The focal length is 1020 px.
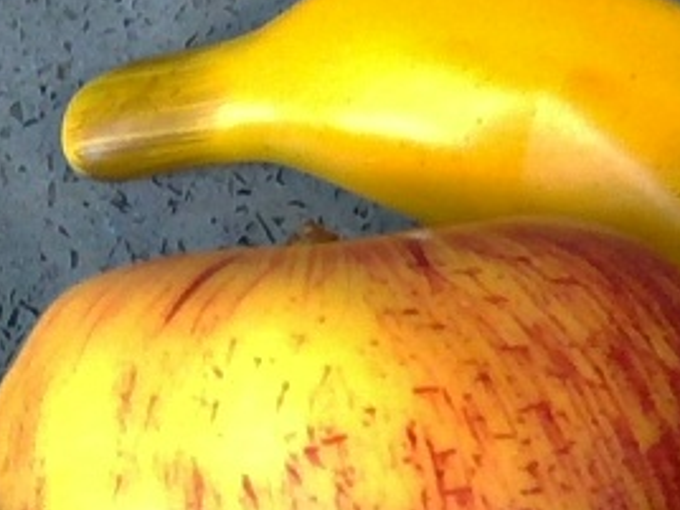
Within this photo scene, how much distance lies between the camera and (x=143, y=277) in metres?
0.08

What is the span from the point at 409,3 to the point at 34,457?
8.1 cm

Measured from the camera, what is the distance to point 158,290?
8.0 centimetres

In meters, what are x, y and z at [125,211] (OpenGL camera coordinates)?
(-0.033, 0.007, -0.152)

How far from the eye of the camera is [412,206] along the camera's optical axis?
0.446ft

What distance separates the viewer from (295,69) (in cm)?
13.6

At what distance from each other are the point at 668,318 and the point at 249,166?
0.287ft

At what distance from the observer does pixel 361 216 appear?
0.15m

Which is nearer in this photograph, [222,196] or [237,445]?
[237,445]

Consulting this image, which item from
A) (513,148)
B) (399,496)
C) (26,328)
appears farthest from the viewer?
(26,328)

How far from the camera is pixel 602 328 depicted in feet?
0.25

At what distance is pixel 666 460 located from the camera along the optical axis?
73 mm

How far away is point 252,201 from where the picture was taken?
15.5 cm

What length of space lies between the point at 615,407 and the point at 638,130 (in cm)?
5.5

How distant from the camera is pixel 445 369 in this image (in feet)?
0.23

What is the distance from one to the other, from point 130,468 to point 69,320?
1.9 cm

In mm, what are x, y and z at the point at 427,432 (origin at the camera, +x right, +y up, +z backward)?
(6, -12, -68)

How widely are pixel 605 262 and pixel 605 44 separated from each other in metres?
0.05

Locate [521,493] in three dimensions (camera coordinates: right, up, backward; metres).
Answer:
(0.012, -0.015, -0.067)

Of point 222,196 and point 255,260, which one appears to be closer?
point 255,260

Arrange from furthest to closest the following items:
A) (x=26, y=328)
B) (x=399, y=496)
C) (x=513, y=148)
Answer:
(x=26, y=328), (x=513, y=148), (x=399, y=496)

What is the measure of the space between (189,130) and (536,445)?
8.7 centimetres

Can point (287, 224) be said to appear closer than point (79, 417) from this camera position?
No
